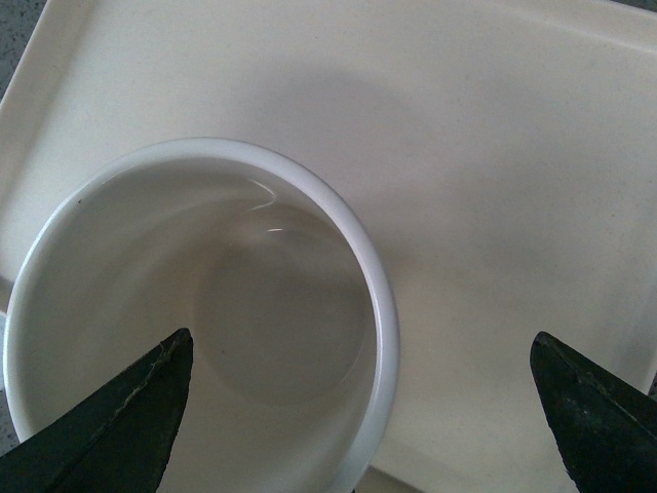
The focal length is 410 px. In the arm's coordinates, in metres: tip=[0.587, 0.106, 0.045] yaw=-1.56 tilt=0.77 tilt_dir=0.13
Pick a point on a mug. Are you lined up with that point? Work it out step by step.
Mug: at (274, 228)
Going straight down, the gripper lands at: (360, 343)
Gap right in the image ≈ -0.039 m
Gap up in the image ≈ 0.049 m
Image right, in the arm's axes = (cos(yaw), sin(yaw)) = (cos(-1.56), sin(-1.56)) = (0.011, -1.000)
Image up, in the arm's axes = (-sin(yaw), cos(yaw)) = (1.000, 0.011)
Move = gap right × image right + gap up × image up = -0.039 × (0.011, -1.000) + 0.049 × (1.000, 0.011) = (0.049, 0.040) m
Target = tip + move = (0.587, 0.106) + (0.049, 0.040) = (0.636, 0.146) m
Length of the move = √(0.049² + 0.040²) = 0.063 m
Lined up (within 0.02 m)? 0.063 ≥ 0.02, so no
